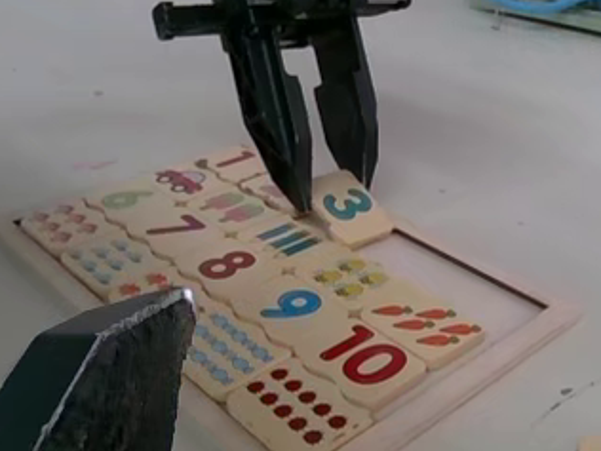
Question: Work out how far the surface at x=255, y=136 is from the camera's viewpoint. Give it in inches. Round it. Digits only.
Answer: 12

Question: Say the depth of the surface at x=577, y=446. Give it in inches. Round it. Digits only.
Answer: 8

Question: is the surface at x=67, y=440 behind the surface at x=223, y=343 depth-wise
Write 1 for yes and 0 for no.
Answer: 0

Question: Please give distance of the surface at x=202, y=147 from the surface at x=577, y=446. Give it in inches. Round it. Digits only.
Answer: 10

Question: Distance between the surface at x=240, y=229 and the surface at x=579, y=278 please
Give it in inches. Round it. Digits only.
Answer: 5

